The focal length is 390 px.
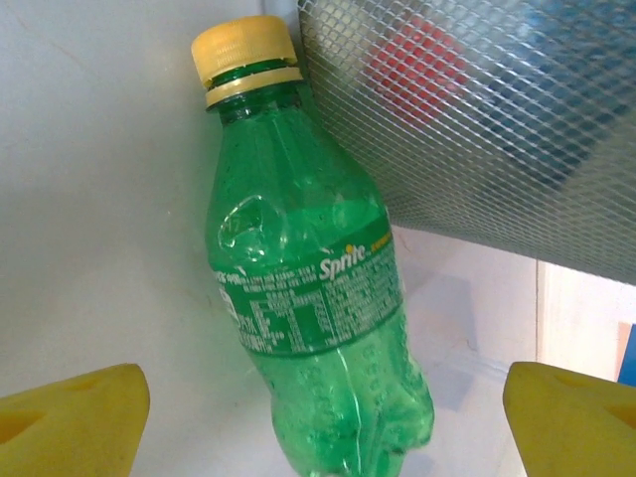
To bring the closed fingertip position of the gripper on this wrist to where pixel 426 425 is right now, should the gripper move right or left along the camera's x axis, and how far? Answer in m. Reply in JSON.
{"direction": "right", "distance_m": 0.039}

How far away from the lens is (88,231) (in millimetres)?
108

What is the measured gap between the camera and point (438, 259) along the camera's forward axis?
300 millimetres

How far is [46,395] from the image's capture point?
0.07 meters

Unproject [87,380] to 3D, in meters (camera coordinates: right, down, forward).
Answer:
(-0.049, 0.030, 0.082)

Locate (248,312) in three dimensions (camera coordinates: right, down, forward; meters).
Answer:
(-0.021, 0.022, 0.116)

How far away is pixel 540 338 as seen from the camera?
0.73m

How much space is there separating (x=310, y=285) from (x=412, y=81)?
0.224ft

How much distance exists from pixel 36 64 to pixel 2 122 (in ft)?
0.05

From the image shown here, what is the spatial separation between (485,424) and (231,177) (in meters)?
0.56

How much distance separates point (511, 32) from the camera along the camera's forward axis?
0.09 m

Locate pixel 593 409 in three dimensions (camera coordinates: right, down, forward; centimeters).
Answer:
(4.7, 3.0, 6.7)

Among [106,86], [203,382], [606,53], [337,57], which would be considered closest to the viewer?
[606,53]

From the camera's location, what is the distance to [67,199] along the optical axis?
10.2 cm

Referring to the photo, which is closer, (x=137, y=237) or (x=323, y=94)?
(x=137, y=237)

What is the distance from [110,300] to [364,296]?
76mm

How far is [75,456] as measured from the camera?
0.07 meters

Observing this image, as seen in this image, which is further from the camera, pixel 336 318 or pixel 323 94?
pixel 323 94

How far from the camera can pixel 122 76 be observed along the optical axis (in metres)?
0.11

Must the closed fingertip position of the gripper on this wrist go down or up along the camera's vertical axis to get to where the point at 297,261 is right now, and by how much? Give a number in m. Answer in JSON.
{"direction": "up", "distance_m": 0.028}

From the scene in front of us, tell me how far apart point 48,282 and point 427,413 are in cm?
13.3

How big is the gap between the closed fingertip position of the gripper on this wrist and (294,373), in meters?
0.03

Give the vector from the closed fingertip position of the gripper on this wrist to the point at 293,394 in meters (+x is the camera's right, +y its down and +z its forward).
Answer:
(-0.010, 0.015, 0.031)

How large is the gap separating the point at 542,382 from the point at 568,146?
2.38 inches

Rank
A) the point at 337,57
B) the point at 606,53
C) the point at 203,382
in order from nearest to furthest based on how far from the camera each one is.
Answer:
1. the point at 606,53
2. the point at 337,57
3. the point at 203,382

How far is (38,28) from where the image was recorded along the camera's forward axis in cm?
9.1

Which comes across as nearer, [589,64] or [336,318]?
[589,64]
